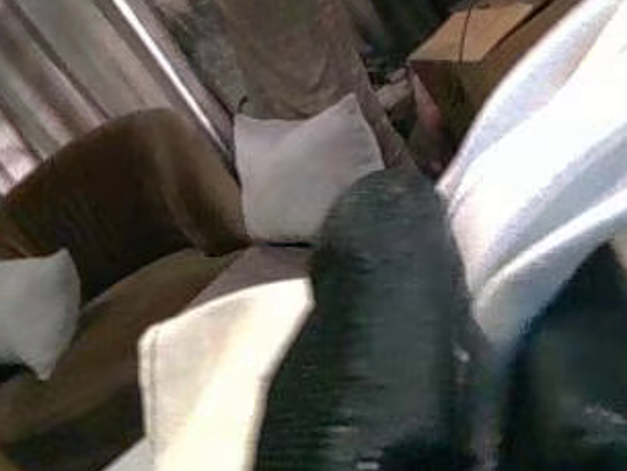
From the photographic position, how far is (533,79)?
0.10 meters

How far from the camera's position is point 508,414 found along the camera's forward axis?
66 millimetres

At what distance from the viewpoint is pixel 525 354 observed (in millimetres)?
64

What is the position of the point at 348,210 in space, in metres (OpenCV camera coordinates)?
(0.003, -0.002, 0.081)

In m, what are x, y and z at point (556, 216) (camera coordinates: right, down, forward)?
(0.020, -0.001, 0.067)

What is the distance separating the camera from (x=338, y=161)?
1166 mm

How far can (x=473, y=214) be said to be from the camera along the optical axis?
0.242 feet

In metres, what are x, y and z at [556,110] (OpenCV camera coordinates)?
(0.022, -0.011, 0.074)

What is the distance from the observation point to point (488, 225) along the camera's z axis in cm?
7.1

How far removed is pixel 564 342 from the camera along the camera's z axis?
0.06 metres

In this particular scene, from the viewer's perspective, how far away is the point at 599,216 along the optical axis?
2.52 inches

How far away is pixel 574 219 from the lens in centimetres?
6.6
